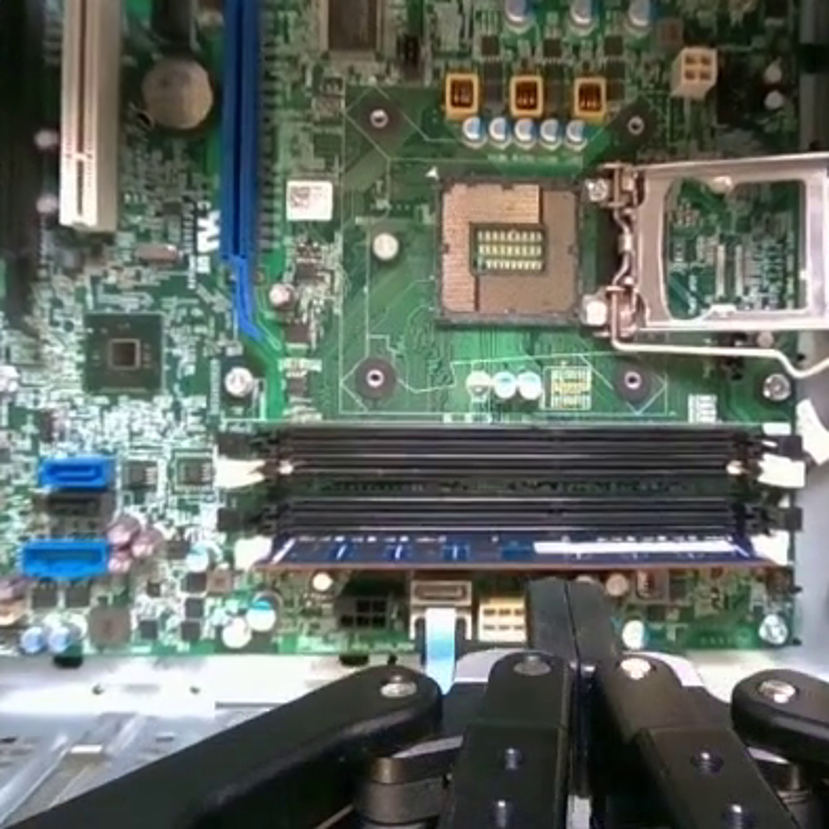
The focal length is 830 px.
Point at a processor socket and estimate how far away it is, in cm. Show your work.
Position in the image: (518, 247)
Edge pixels: (509, 184), (509, 322)
Size in the image = 322 - 184 = 138 px
Physical size ≈ 4.0 cm
Depth = focal length * physical size / size in the image = 830 * 4.0 / 138 = 24.1 cm
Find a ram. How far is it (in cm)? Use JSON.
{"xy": [518, 550], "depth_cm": 22.3}
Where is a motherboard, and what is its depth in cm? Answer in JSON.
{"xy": [400, 329], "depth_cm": 24.0}
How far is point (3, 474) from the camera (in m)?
0.235
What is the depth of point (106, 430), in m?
0.237
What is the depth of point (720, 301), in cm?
24.5
